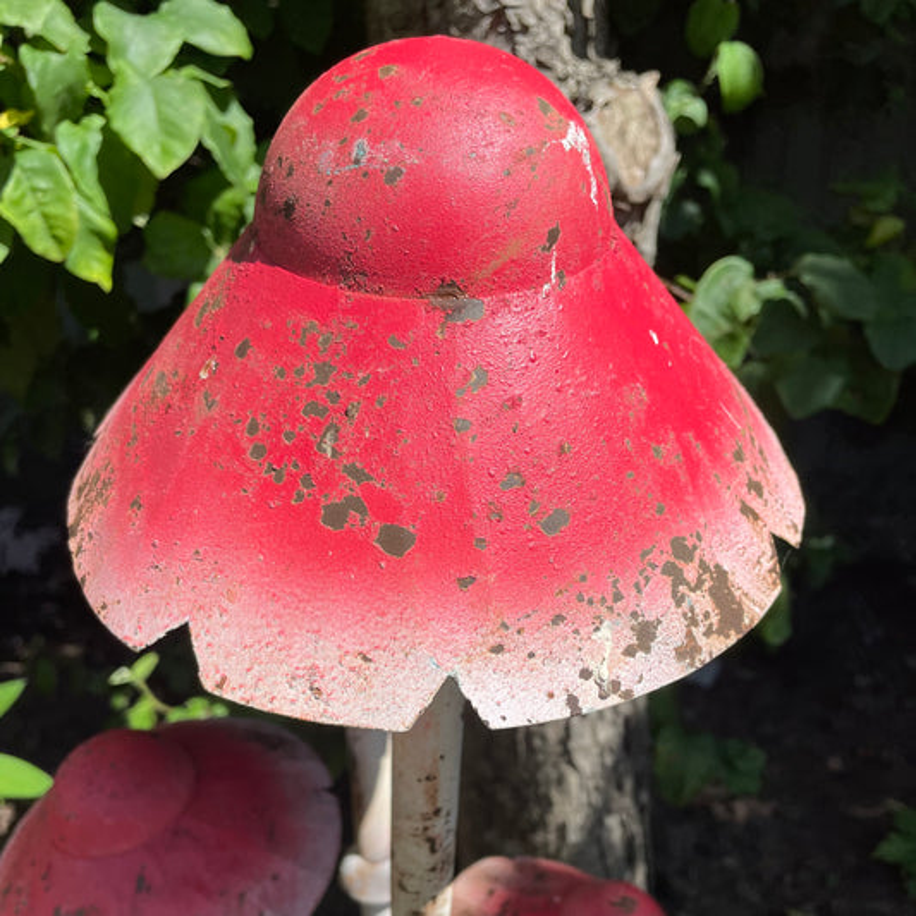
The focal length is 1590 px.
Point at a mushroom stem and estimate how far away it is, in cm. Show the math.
Pixel: (427, 805)
Endpoints: (415, 915), (449, 677)
Size in the image = √((449 - 415)² + (915 - 677)²) = 240 px
Real size ≈ 8.9 cm
Depth = focal length · real size / size in the image = 1590 · 8.9 / 240 = 59.0 cm
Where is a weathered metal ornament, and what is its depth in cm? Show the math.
Pixel: (432, 425)
Endpoints: (360, 54), (499, 724)
Size in the image = √((499 - 360)² + (724 - 54)²) = 684 px
Real size ≈ 19.9 cm
Depth = focal length · real size / size in the image = 1590 · 19.9 / 684 = 46.3 cm
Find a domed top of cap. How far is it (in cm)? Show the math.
Pixel: (433, 176)
Endpoints: (265, 176), (605, 179)
Size in the image = √((605 - 265)² + (179 - 176)²) = 340 px
Real size ≈ 9.9 cm
Depth = focal length · real size / size in the image = 1590 · 9.9 / 340 = 46.3 cm
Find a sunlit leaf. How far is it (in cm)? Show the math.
Pixel: (158, 117)
Endpoints: (131, 74), (184, 160)
Size in the image = √((184 - 131)² + (160 - 74)²) = 101 px
Real size ≈ 4.3 cm
Depth = focal length · real size / size in the image = 1590 · 4.3 / 101 = 67.7 cm
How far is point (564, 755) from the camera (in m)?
0.91
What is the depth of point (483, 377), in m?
0.46
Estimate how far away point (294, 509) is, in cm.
45.8
